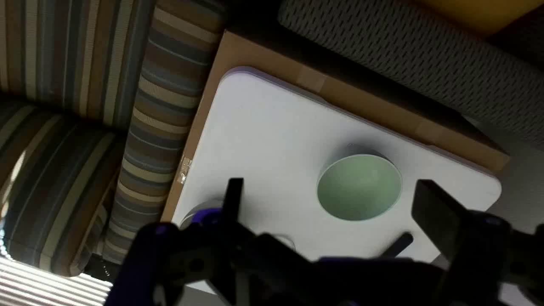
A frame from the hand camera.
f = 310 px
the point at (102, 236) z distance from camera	839 millimetres
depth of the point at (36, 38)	764 millimetres
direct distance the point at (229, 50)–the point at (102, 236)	626 millimetres
